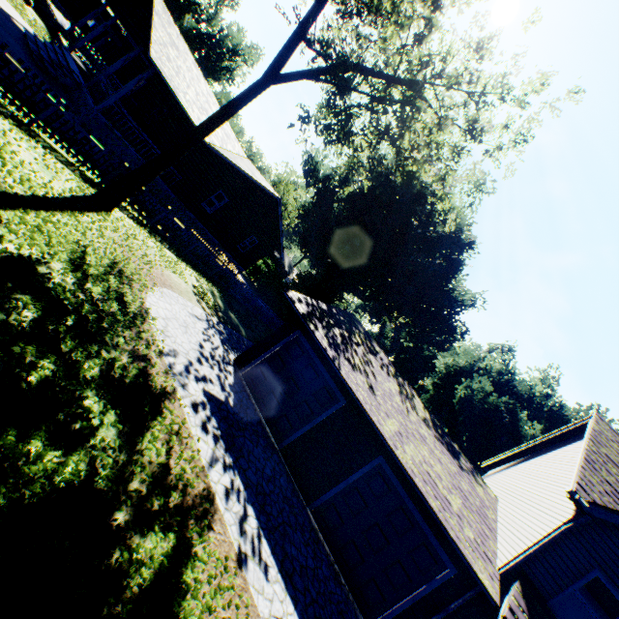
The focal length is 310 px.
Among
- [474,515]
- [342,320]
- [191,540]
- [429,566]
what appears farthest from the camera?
[342,320]

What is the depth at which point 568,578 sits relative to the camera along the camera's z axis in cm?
810

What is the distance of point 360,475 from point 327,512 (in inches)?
62.5

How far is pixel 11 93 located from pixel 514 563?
758 inches

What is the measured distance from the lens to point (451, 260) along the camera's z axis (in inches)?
1507

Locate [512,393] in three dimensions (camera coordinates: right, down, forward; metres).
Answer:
(28.77, 11.88, 43.94)

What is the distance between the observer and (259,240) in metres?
25.5

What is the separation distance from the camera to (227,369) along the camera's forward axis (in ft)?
38.2

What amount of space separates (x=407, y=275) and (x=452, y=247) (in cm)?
673

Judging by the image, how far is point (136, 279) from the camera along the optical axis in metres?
9.55

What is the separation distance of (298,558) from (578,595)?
724cm

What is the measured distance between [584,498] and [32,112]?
63.9 feet

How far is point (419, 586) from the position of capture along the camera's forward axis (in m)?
8.85

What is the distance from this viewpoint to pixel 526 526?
953 centimetres

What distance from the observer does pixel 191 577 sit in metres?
4.71

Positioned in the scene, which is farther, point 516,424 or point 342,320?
point 516,424

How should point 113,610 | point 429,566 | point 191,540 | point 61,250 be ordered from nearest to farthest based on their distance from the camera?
point 113,610 < point 191,540 < point 61,250 < point 429,566

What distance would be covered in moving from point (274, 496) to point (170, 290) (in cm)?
780

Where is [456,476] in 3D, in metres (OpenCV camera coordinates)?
(5.36, 6.10, 11.32)

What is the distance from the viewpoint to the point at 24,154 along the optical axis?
8.23 metres

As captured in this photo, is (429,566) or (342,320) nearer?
(429,566)

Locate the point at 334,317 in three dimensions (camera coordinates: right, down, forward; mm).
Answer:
(1144, 381, 14359)

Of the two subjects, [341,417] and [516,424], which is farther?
[516,424]
